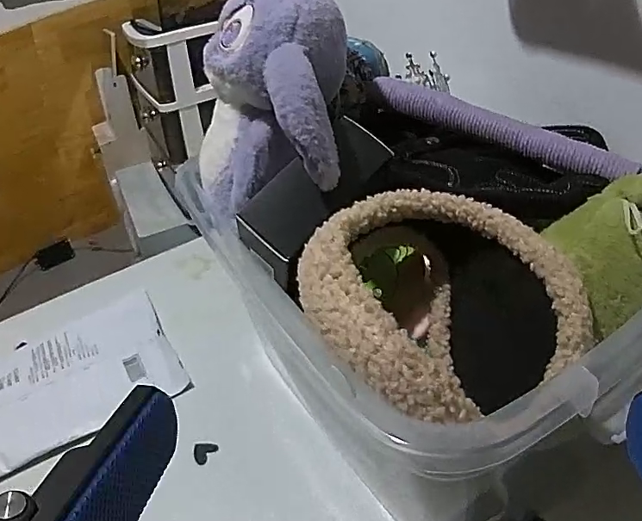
From the camera's point of view, is point (290, 244) more than 50 cm away? Answer: no
What's the depth of point (423, 140) in this frame in cm? Digits only. Answer: 40.9
Relative to the camera, is point (594, 128) nearer than point (17, 118)? Answer: yes
Length of the straight line joining point (17, 118) and point (423, 140) in cm? Digits only. Answer: 102.4
Distance of point (304, 262) from the lens in cm? Digits only. Answer: 25.8
Depth estimate for point (492, 393), please. Give it in cm. Digits only. Answer: 26.0
Point (304, 262) from point (594, 128), distance in cm? Digits only. Answer: 24.6
